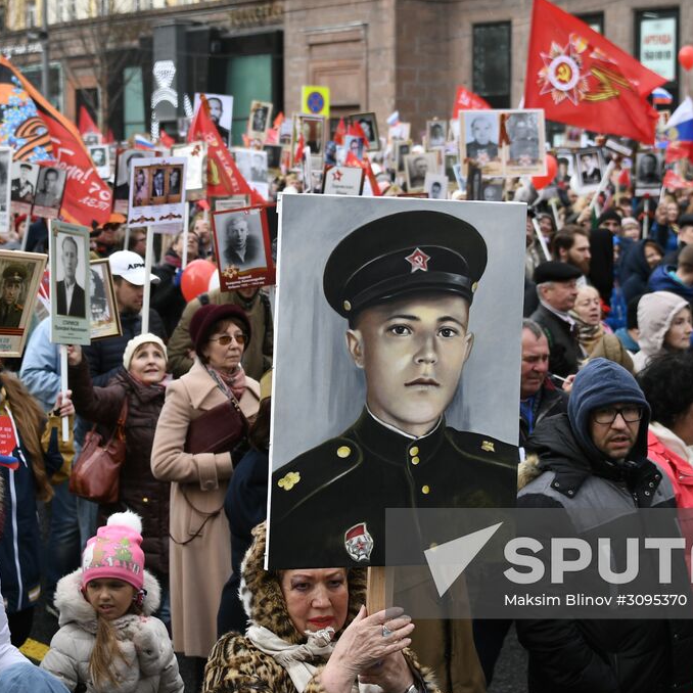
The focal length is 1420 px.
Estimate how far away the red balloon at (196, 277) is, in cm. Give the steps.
Edge pixels: (194, 260), (194, 298)
Actual span ≈ 27.4 cm
Apparent span = 298 - 260 = 38 px
Distance from the camera = focal length * actual span / apparent span = 1420 * 27.4 / 38 = 1023.9 cm
